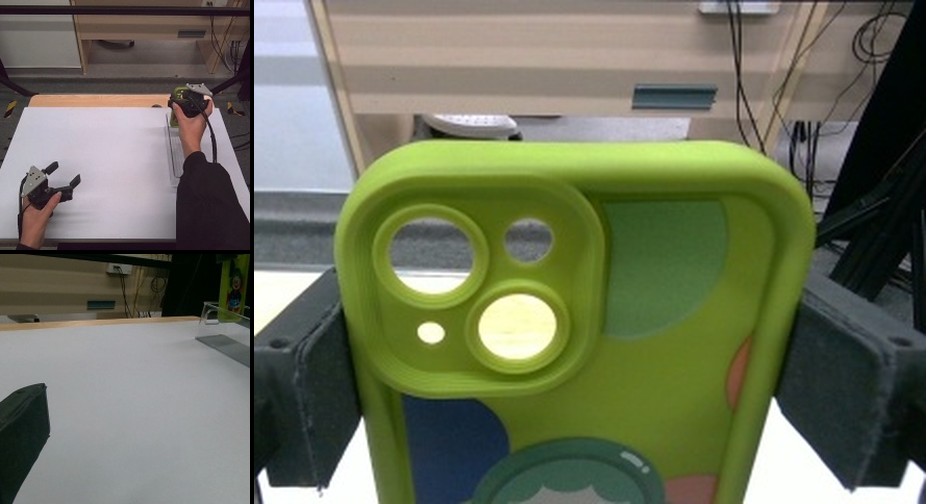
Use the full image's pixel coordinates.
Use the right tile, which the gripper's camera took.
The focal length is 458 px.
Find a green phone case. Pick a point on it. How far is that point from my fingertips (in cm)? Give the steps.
Where the fingertips would meet: pixel (560, 277), depth ≈ 11.2 cm
Green phone case: pixel (574, 337), depth ≈ 7.6 cm
Forward = object depth − fingertip depth = 7.6 − 11.2 = -3.6 cm
Right of the fingertips ≈ 0.0 cm
Down from the fingertips ≈ 0.8 cm
Straight-line distance = √(forward² + right² + down²) = √((-3.6)² + 0.0² + 0.8²) = 3.7 cm
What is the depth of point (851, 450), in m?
0.070
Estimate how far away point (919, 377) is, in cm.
6.2
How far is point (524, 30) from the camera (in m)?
1.126
